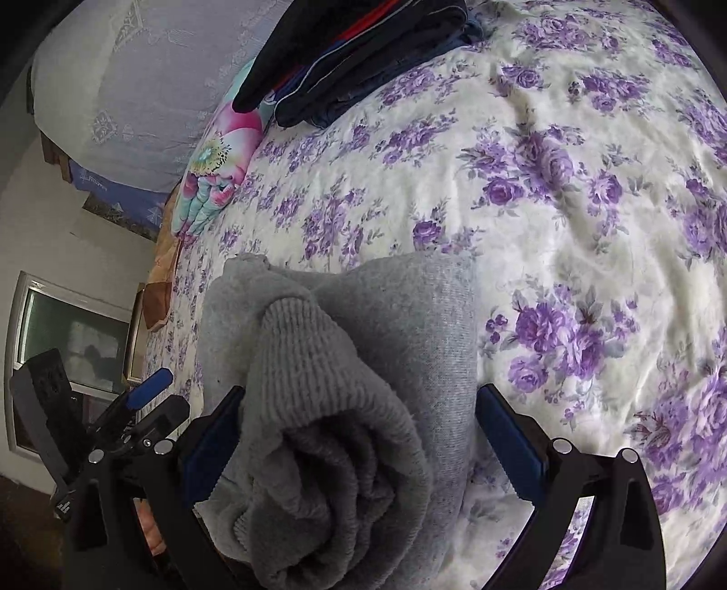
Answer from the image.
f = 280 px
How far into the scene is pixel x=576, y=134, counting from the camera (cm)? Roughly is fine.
9 cm
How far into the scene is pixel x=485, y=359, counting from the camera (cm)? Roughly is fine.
11 cm
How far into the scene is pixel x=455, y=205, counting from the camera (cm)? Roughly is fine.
14 cm
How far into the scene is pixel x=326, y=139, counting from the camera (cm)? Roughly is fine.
27 cm
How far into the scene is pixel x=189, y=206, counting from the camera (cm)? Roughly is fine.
51 cm
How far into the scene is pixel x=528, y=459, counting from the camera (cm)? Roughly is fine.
6 cm
